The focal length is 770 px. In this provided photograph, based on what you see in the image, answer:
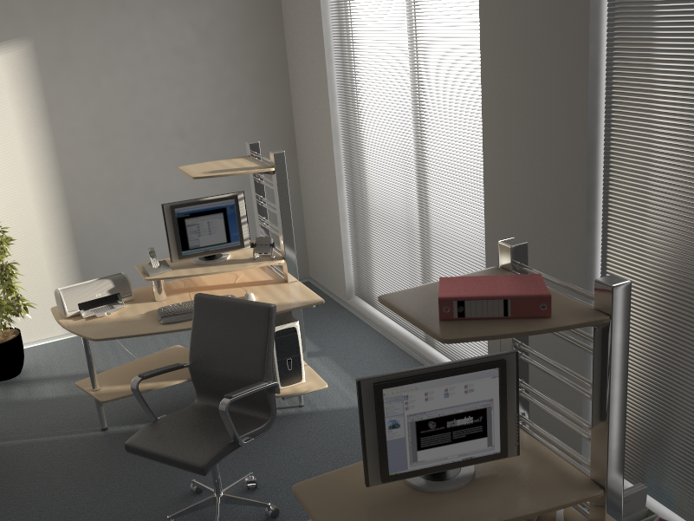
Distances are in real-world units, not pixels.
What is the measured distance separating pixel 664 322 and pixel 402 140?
2.29m

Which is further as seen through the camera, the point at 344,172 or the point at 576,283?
the point at 344,172

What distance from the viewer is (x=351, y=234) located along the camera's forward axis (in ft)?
20.1

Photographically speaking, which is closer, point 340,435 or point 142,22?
point 340,435

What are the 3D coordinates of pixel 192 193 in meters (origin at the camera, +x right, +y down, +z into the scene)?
(-1.28, -0.55, 6.37)

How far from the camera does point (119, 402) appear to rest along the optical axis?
5083 mm

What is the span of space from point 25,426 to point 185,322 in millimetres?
1425

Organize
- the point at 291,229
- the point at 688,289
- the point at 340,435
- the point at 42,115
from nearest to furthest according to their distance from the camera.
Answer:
the point at 688,289 → the point at 340,435 → the point at 291,229 → the point at 42,115

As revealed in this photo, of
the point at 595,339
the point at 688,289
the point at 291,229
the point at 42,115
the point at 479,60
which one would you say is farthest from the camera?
the point at 42,115

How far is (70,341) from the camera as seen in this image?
6124 mm

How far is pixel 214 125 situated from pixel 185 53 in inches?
23.9

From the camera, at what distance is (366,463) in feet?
7.85

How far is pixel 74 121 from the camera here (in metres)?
5.84

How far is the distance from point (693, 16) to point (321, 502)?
2184 mm

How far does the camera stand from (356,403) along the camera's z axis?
481 cm

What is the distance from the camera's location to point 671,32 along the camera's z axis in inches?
116

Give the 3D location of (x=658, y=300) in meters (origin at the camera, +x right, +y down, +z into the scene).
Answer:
(1.33, 0.17, 3.28)

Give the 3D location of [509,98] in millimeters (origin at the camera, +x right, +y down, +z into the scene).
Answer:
(802, -803, 3817)

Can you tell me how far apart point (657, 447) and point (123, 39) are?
15.2 feet

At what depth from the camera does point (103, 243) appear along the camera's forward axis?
243 inches

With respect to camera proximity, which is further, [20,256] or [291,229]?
[20,256]

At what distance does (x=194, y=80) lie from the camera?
20.1 ft

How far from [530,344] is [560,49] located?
1536 millimetres
